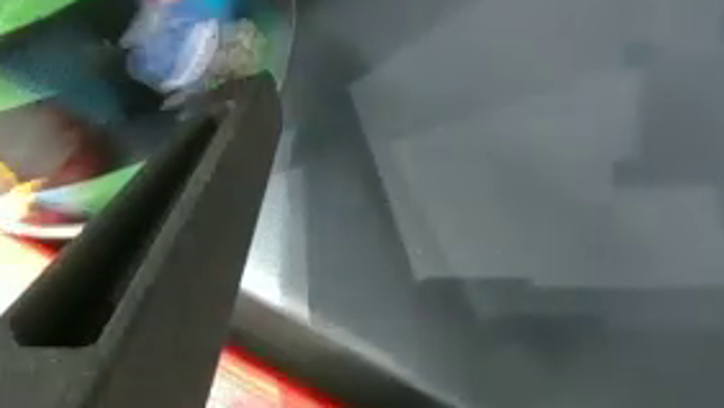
Check: point column 684, row 401 nearer than 7.2 centimetres to camera? Return a boolean.
false
Where along the depth axis is point column 224, row 250, counting from the camera? (in centimeters) A rough figure will do. Write numbers in words.
eleven centimetres
Say the depth of point column 663, row 378. (in centimeters) A rough figure will do. Write numbers in words.
thirteen centimetres
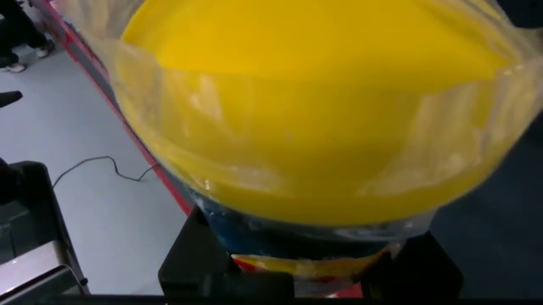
Check: point column 78, row 85 nearer than 100 centimetres to camera? Return a boolean.
false
Where along the depth axis is point column 82, row 241, counting from the camera? (in centimeters) A rough figure will do. Write numbers in words.
one hundred twenty-six centimetres
Say the depth of point column 83, row 166. (in centimeters) A rough figure will do. Write numbers in words.
one hundred forty-nine centimetres
